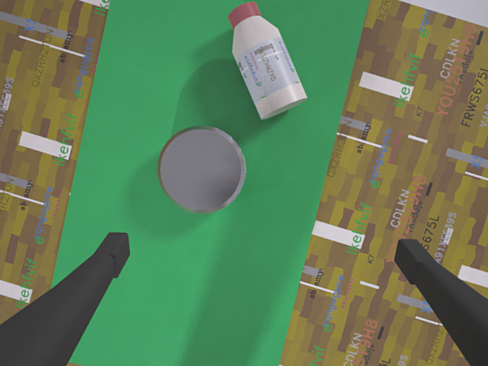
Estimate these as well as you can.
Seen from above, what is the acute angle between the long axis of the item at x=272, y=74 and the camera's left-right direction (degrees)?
66
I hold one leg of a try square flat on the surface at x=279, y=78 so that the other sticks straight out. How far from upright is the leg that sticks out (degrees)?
9
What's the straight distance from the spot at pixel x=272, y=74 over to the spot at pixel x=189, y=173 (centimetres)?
12
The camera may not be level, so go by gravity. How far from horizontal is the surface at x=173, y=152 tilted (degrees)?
0
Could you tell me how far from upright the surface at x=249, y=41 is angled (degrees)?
71
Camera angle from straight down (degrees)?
3
